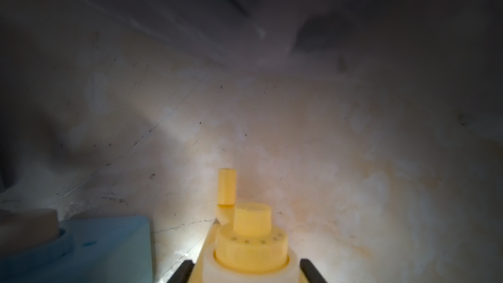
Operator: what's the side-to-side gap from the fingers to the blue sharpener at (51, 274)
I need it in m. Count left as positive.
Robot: 0.063
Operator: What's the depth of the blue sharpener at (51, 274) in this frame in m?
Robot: 0.064
